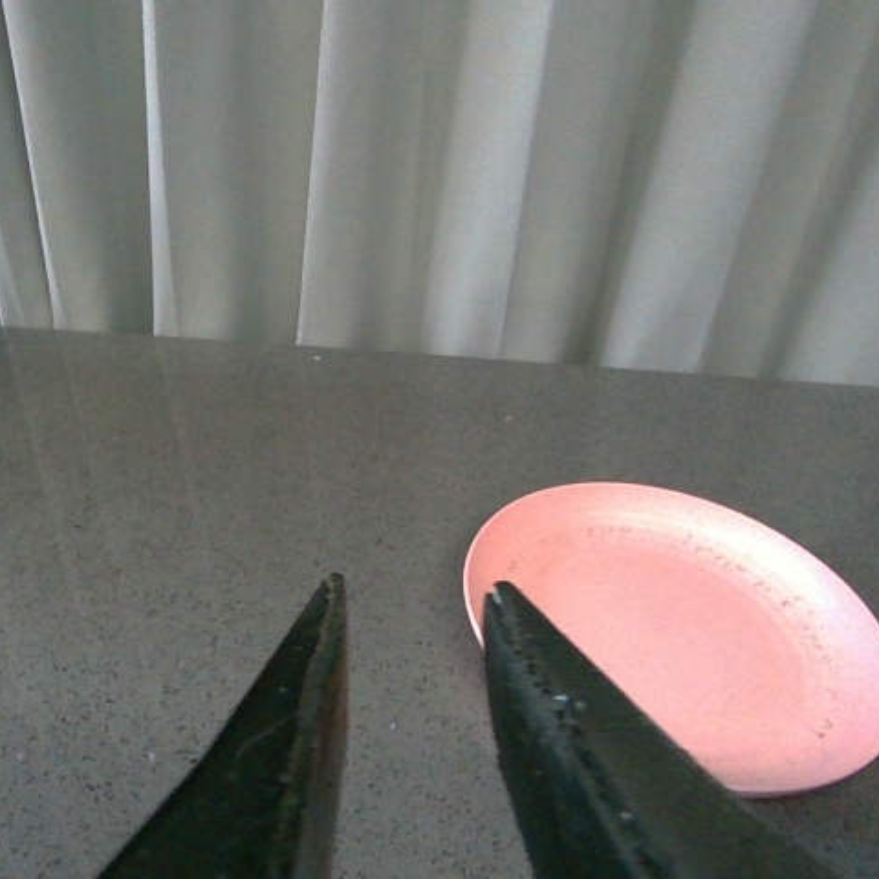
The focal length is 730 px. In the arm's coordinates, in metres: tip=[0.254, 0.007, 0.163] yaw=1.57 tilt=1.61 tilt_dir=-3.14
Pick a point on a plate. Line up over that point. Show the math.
Plate: pixel (786, 733)
Going straight down, the gripper lands: below the image
Error right in the image ≈ 0.220 m
Error up in the image ≈ 0.175 m
Image right, in the arm's axes = (cos(yaw), sin(yaw)) = (cos(1.57), sin(1.57)) = (0.001, 1.000)
Image up, in the arm's axes = (-sin(yaw), cos(yaw)) = (-1.000, 0.001)
Move = error right · image right + error up · image up = 0.220 · (0.001, 1.000) + 0.175 · (-1.000, 0.001) = (-0.175, 0.220) m
New position = tip + move = (0.254, 0.007) + (-0.175, 0.220) = (0.079, 0.227) m
Distance to move = √((-0.175)² + 0.220²) = 0.281 m
Lined up already (within 0.02 m)? 0.281 ≥ 0.02, so no
